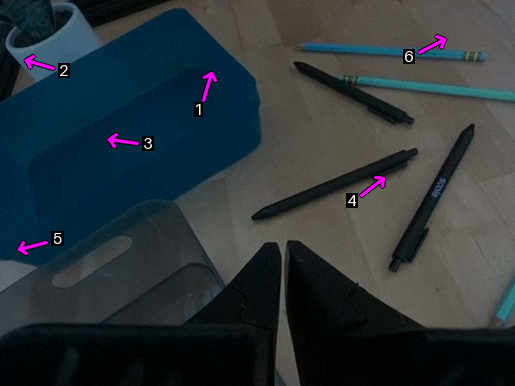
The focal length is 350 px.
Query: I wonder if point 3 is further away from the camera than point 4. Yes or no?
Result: yes
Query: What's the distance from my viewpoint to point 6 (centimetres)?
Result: approx. 35.4 centimetres
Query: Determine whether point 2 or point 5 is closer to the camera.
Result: point 5
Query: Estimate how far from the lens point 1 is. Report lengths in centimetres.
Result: approx. 39.3 centimetres
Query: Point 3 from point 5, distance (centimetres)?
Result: approx. 15.9 centimetres
